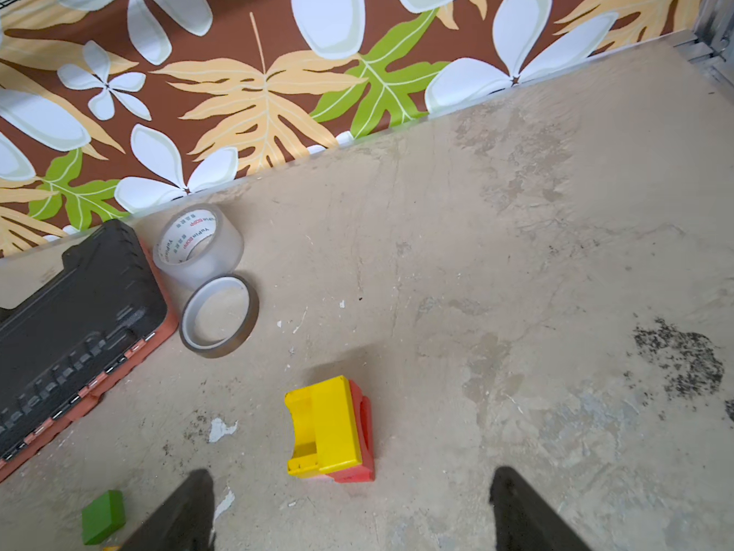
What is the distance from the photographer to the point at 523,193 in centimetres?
39.1

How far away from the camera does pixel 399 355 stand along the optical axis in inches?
13.31

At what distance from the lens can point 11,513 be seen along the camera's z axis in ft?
1.186

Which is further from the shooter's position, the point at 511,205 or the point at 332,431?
the point at 511,205

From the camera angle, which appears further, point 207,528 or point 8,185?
point 8,185

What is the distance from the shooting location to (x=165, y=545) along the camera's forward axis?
6.9 centimetres

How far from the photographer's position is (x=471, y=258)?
0.368 metres

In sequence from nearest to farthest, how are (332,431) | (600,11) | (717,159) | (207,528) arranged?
(207,528), (332,431), (717,159), (600,11)

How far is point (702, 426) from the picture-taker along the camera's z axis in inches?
10.18

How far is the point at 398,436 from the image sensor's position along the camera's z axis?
0.996 feet

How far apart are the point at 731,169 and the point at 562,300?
0.629 ft

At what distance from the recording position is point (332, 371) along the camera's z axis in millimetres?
347

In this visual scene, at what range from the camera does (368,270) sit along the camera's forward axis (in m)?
0.393

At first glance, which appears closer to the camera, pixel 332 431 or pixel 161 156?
pixel 332 431

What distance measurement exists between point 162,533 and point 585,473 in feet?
0.925

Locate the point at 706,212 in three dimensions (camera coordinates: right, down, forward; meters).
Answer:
(0.291, -0.051, 0.332)

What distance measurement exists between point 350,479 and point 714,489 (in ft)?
0.777

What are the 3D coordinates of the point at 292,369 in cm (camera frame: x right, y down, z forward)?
(-7.4, 8.6, 35.8)

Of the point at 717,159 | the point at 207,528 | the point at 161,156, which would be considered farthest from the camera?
the point at 161,156

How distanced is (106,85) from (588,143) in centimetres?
56.4

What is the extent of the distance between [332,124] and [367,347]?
316 mm

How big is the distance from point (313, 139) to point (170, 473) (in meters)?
0.423

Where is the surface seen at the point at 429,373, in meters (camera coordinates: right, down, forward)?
(0.054, 0.080, 0.323)
